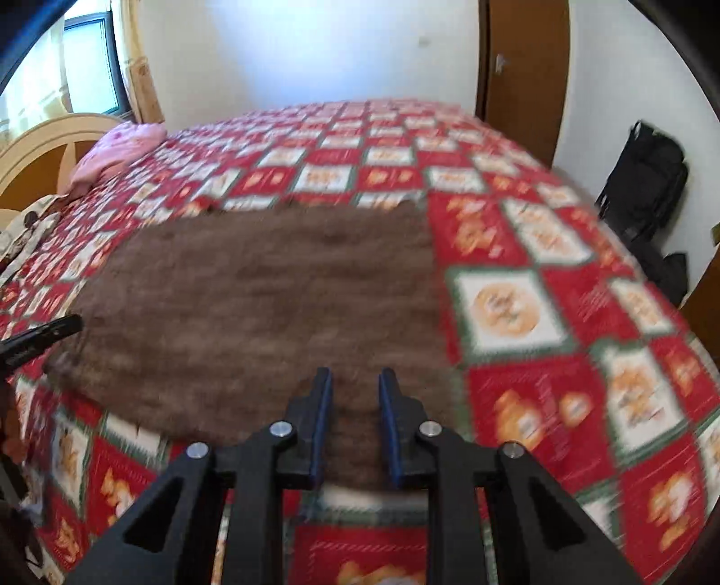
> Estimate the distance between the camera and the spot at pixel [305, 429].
Maybe 7.7cm.
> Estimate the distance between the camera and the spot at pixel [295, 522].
Maybe 11.0cm.
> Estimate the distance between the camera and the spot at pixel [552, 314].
Maybe 17.7cm.
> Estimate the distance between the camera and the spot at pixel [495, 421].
Maybe 13.6cm.
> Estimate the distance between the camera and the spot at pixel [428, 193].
Maybe 32.5cm.
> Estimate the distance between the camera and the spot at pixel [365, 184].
Maybe 35.4cm.
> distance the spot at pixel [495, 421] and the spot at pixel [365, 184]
About 32.8cm, straight-line.
